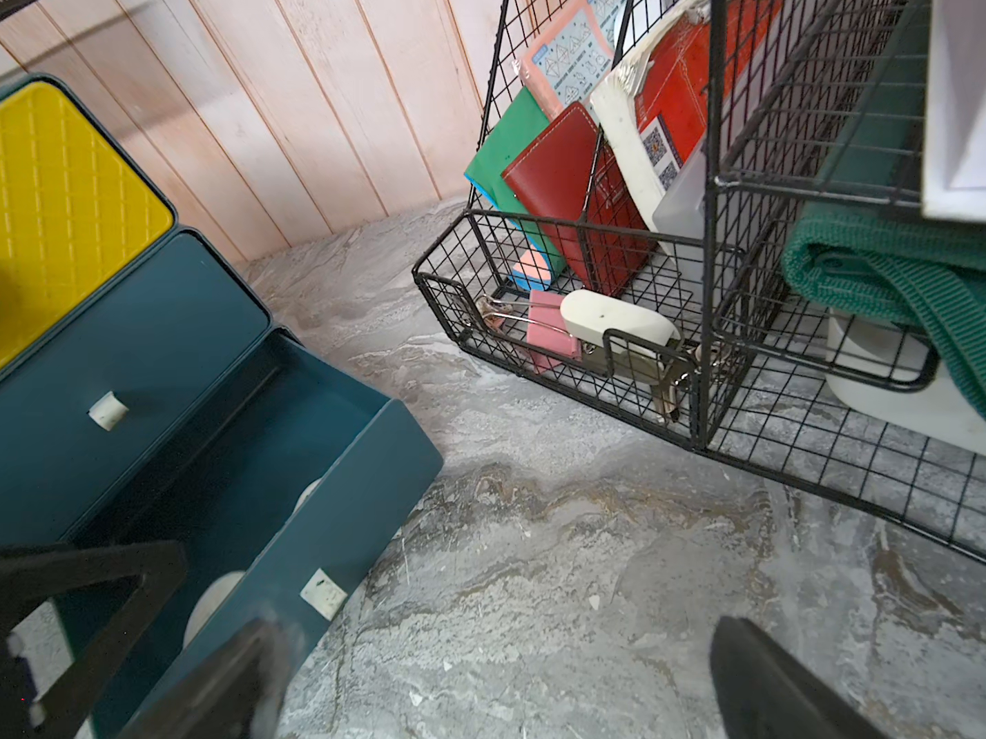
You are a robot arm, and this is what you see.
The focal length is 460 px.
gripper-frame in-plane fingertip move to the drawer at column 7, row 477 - Left 0.242 m, down 0.053 m
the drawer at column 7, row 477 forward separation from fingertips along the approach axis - 0.115 m
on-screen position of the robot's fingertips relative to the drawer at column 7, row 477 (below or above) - Below
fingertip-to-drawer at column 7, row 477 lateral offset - Left 0.242 m
